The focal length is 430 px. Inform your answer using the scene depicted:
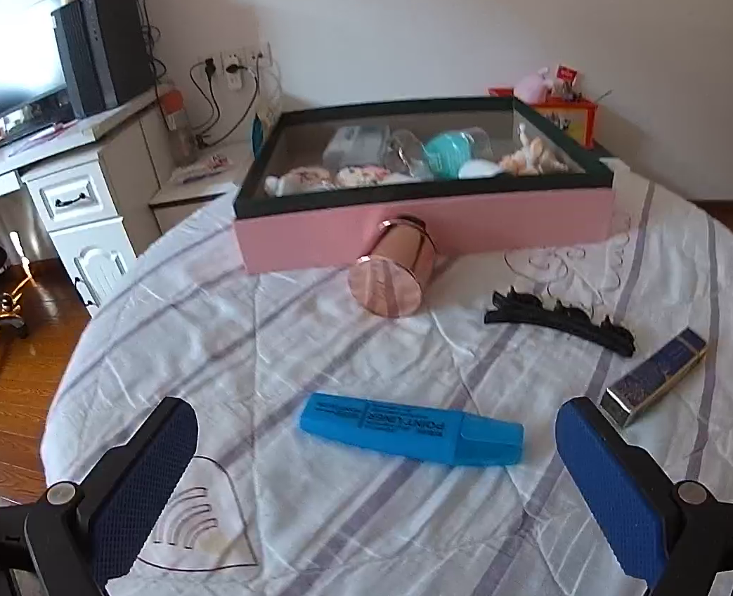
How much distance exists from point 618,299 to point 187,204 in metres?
1.167

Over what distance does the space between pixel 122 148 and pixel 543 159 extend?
3.581 feet

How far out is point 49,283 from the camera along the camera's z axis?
1.692 metres

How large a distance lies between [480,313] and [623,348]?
90 millimetres

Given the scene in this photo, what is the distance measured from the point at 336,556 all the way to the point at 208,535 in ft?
0.186

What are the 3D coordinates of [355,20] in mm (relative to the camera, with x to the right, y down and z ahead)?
(-37, -890, 1186)

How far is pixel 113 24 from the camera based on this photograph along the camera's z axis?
3.003 feet

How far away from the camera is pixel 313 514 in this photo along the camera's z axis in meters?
0.166

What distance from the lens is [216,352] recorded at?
9.75 inches

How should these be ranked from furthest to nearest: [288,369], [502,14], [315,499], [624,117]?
[624,117], [502,14], [288,369], [315,499]

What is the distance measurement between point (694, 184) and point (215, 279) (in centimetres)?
213.0

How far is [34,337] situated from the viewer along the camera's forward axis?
1389 mm

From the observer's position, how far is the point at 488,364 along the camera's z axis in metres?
0.225

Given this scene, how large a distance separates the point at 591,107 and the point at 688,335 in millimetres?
1284

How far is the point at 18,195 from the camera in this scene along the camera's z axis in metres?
1.523

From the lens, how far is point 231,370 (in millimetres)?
236

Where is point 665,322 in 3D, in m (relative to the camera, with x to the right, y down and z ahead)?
(0.188, 0.018, 0.226)

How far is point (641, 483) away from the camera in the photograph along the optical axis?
67mm

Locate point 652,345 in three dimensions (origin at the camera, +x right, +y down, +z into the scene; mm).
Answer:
(168, 30, 214)

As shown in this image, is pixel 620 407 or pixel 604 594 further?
pixel 620 407

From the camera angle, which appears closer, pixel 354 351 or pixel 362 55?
pixel 354 351

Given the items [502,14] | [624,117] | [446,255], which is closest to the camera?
[446,255]
